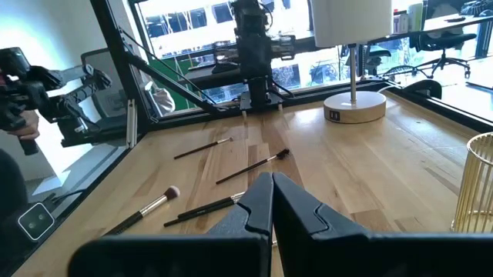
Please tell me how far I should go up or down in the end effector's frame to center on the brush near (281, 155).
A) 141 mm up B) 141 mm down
B
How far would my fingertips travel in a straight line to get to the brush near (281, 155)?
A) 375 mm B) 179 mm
A
